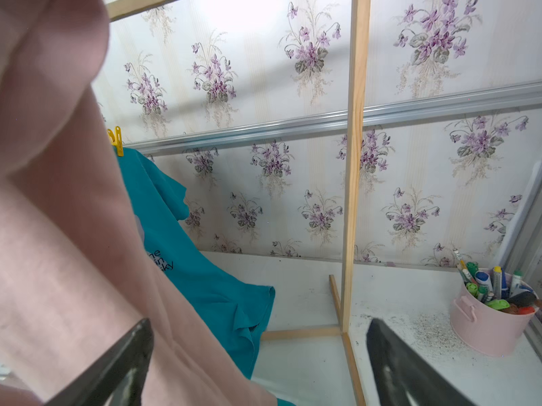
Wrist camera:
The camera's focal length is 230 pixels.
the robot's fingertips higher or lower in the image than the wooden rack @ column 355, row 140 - Lower
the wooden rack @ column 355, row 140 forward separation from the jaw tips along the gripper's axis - 228 millimetres
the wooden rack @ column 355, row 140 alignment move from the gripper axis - Right by 121 millimetres, up by 24 millimetres
